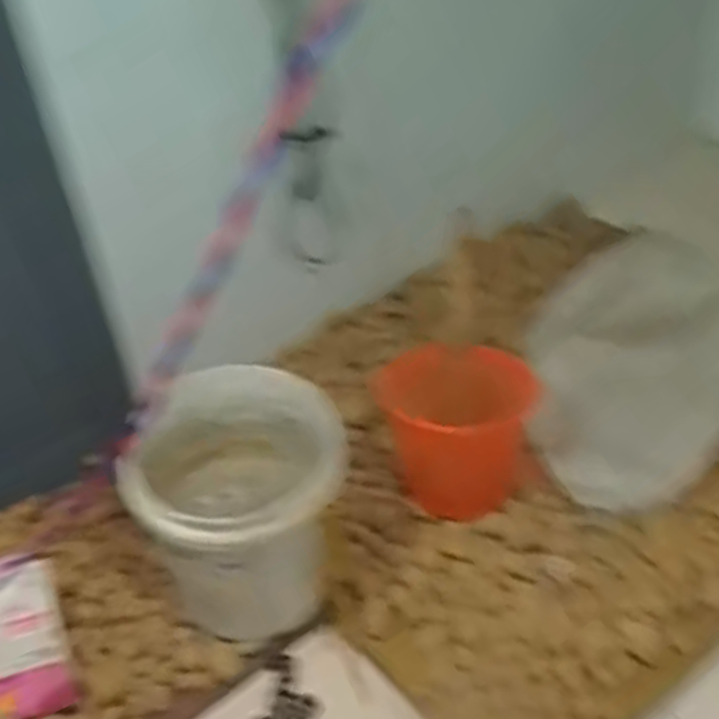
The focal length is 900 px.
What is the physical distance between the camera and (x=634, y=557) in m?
1.387

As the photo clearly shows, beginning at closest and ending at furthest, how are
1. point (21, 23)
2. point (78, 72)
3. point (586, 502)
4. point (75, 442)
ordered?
point (21, 23) → point (78, 72) → point (586, 502) → point (75, 442)

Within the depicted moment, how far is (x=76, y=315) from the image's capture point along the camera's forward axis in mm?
1586

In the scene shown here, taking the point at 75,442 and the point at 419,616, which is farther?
the point at 75,442

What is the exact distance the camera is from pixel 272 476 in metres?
1.393

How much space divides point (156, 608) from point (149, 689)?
5.00 inches

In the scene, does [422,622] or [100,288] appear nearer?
[422,622]

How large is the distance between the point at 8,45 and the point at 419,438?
0.798 m

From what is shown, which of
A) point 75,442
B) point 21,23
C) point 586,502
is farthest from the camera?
point 75,442

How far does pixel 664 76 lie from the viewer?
192.6 cm

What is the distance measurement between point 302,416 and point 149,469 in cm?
24.8

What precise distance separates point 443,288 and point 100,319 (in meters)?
0.700

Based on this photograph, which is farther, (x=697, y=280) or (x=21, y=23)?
(x=697, y=280)

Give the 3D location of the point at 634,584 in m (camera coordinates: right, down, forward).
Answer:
(0.415, 0.340, 1.352)

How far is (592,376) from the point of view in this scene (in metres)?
1.607

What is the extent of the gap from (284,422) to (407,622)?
0.353 metres

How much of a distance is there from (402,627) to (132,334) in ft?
2.440

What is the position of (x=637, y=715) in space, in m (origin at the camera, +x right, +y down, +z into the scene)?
(0.406, 0.519, 1.299)

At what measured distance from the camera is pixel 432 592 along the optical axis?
1377mm

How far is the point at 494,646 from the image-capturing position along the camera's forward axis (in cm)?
130.1

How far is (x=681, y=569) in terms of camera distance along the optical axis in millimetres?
1379

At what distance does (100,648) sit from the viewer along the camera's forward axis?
1368 mm

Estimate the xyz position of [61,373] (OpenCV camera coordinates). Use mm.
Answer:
(-533, 26, 1619)
